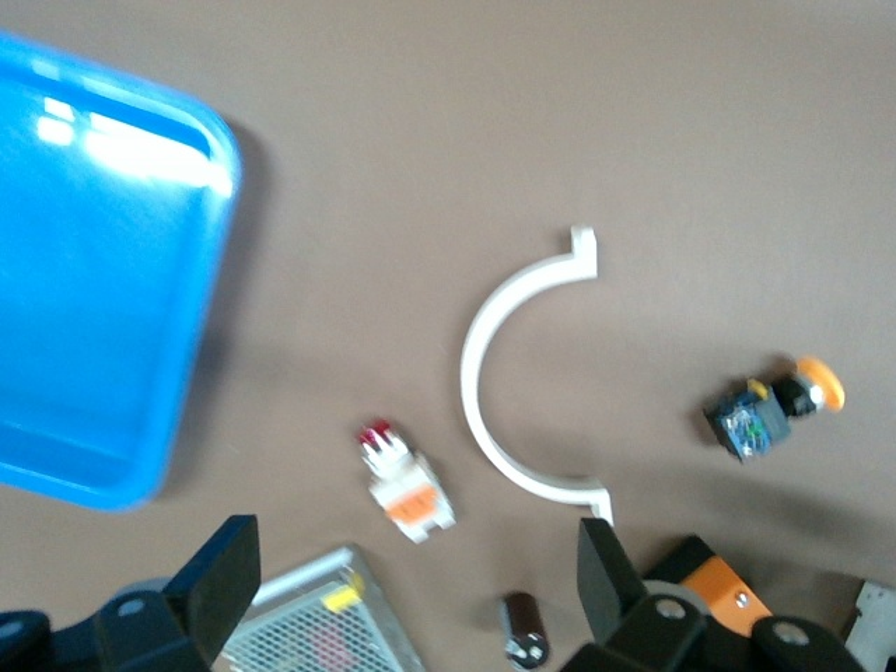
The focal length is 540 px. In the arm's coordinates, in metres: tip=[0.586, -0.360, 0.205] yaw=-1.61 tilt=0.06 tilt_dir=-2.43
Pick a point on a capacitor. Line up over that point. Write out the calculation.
Capacitor: pixel (527, 647)
Going straight down, the gripper lands at: (425, 394)
Error right in the image ≈ 0.061 m
Error up in the image ≈ -0.161 m
Image right, in the arm's axes = (cos(yaw), sin(yaw)) = (cos(-1.61), sin(-1.61)) = (-0.039, -0.999)
Image up, in the arm's axes = (-sin(yaw), cos(yaw)) = (0.999, -0.039)
Move = error right * image right + error up * image up = 0.061 * (-0.039, -0.999) + (-0.161) * (0.999, -0.039) = (-0.163, -0.055) m
New position = tip + move = (0.586, -0.360) + (-0.163, -0.055) = (0.423, -0.415) m
Distance to move = sqrt((-0.163)^2 + (-0.055)^2) = 0.172 m
Lined up before the move (within 0.02 m)? 0.172 >= 0.02, so no
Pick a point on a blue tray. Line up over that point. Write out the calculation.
Blue tray: pixel (119, 168)
Going straight down, the gripper lands at: (425, 394)
Error right in the image ≈ -0.188 m
Error up in the image ≈ 0.153 m
Image right, in the arm's axes = (cos(yaw), sin(yaw)) = (cos(-1.61), sin(-1.61)) = (-0.039, -0.999)
Image up, in the arm's axes = (-sin(yaw), cos(yaw)) = (0.999, -0.039)
Move = error right * image right + error up * image up = -0.188 * (-0.039, -0.999) + 0.153 * (0.999, -0.039) = (0.160, 0.182) m
New position = tip + move = (0.586, -0.360) + (0.160, 0.182) = (0.746, -0.178) m
Distance to move = sqrt(0.160^2 + 0.182^2) = 0.242 m
Lined up before the move (within 0.02 m)? 0.242 >= 0.02, so no
